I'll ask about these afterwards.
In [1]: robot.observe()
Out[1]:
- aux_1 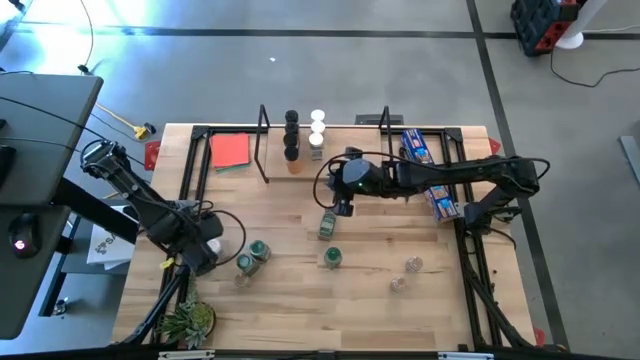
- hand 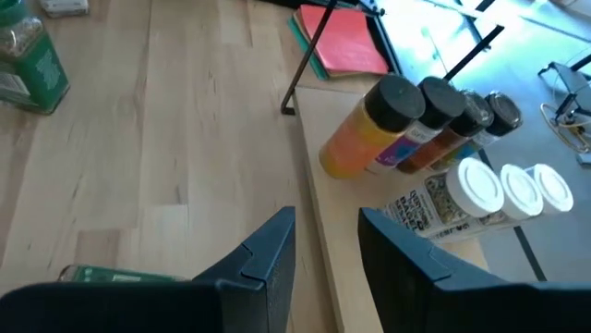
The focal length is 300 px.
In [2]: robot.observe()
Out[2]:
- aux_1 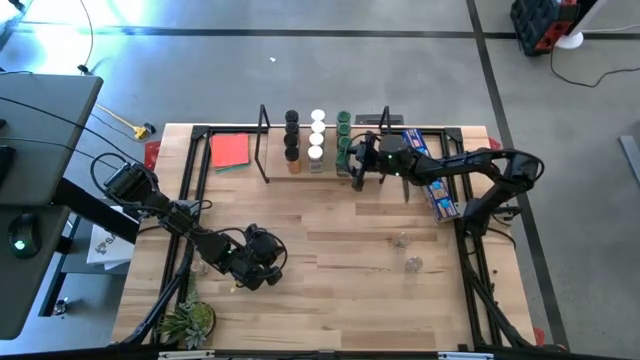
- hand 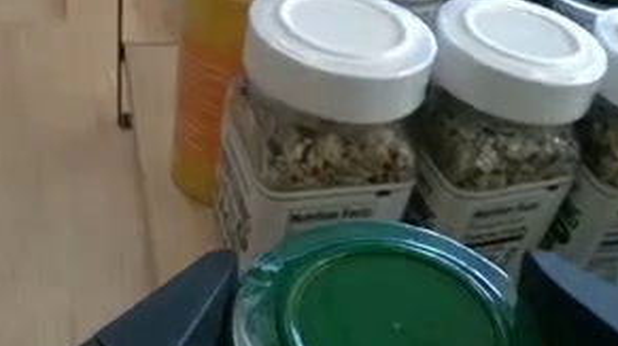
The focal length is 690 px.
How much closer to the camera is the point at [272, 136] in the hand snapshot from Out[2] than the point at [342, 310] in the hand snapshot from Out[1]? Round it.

0.09 m

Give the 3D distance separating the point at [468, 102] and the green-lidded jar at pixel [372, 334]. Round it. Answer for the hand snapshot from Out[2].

0.09 m

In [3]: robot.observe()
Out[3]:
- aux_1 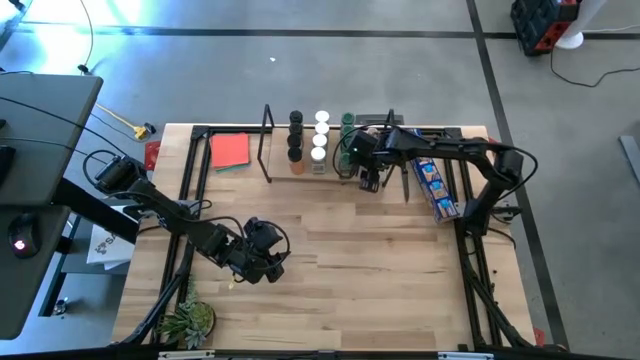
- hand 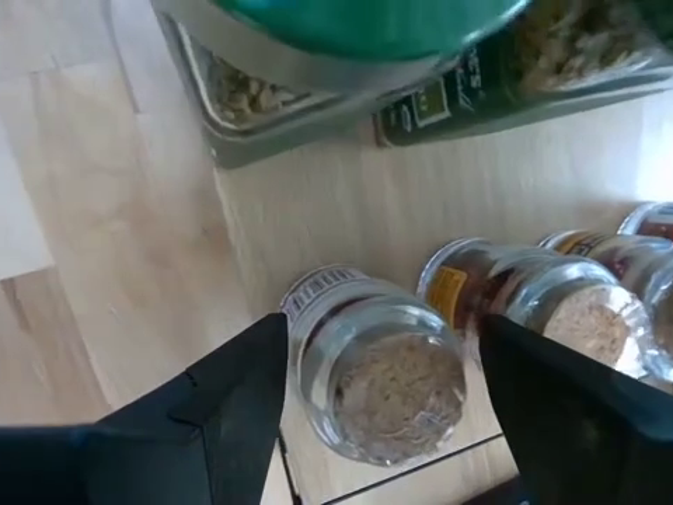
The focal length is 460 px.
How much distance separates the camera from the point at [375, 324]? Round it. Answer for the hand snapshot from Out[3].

0.10 m

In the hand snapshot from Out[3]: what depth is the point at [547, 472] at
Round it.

0.08 m

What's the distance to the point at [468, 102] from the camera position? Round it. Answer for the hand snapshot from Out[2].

0.17 m

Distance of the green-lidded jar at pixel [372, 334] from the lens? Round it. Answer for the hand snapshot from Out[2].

0.09 m

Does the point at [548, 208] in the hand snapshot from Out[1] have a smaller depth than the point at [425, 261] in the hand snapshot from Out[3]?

no

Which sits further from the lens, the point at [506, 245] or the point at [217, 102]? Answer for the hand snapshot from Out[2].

the point at [217, 102]

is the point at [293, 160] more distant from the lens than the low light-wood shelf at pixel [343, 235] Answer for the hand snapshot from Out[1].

yes

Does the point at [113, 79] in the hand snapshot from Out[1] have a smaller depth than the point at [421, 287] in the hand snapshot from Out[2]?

no

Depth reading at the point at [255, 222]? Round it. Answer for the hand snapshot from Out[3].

0.14 m

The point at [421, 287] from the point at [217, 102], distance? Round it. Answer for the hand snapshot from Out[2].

0.15 m

